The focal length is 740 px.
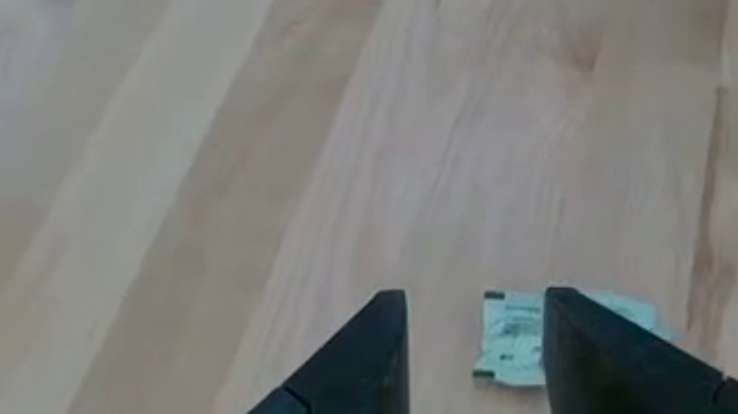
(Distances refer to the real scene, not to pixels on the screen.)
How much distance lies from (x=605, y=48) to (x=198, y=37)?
171mm

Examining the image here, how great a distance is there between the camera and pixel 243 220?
10.72 inches

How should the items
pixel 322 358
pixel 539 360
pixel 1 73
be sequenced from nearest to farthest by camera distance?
pixel 322 358 < pixel 539 360 < pixel 1 73

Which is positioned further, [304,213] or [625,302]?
[304,213]

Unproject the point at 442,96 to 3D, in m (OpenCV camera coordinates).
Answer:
(0.029, -0.044, 0.287)

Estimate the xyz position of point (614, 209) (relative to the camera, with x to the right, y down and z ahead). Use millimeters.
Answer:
(87, 1, 254)

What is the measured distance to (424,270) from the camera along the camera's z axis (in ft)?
0.831

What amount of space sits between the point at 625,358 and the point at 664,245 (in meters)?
0.181

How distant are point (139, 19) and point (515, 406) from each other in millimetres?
230

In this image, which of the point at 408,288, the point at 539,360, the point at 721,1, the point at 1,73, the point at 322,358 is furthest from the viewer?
the point at 1,73

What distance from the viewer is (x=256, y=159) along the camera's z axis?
0.284 meters

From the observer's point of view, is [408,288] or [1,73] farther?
[1,73]

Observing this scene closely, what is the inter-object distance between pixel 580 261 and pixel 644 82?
0.265 ft

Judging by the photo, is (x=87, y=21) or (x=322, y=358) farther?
(x=87, y=21)

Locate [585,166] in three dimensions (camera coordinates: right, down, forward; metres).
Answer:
(0.079, -0.015, 0.263)

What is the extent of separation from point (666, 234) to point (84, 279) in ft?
0.676

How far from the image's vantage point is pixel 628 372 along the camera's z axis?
0.250ft

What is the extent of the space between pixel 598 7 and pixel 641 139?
0.066 metres

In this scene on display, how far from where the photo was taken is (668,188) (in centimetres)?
25.5

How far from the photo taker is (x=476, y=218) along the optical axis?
0.260m

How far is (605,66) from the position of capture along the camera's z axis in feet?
0.928

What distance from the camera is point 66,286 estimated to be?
26.9cm

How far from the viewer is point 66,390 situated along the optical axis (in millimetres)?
251
